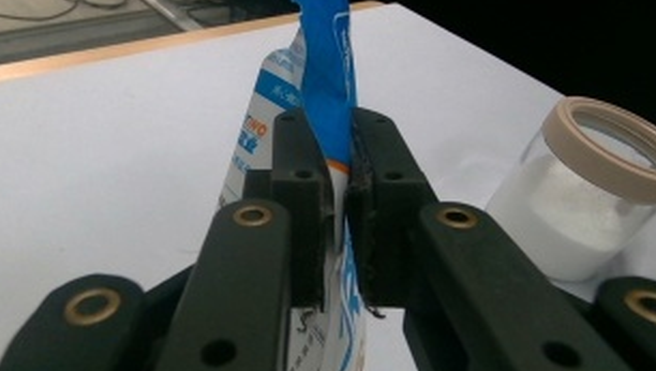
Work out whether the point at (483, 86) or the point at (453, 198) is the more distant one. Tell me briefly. The point at (483, 86), by depth.
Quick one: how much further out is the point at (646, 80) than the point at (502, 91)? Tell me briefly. It's 0.396 meters deeper.
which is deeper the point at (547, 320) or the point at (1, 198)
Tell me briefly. The farther one is the point at (1, 198).
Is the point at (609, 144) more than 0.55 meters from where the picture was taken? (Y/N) N
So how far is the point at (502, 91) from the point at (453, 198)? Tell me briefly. The distance is about 0.218 meters.
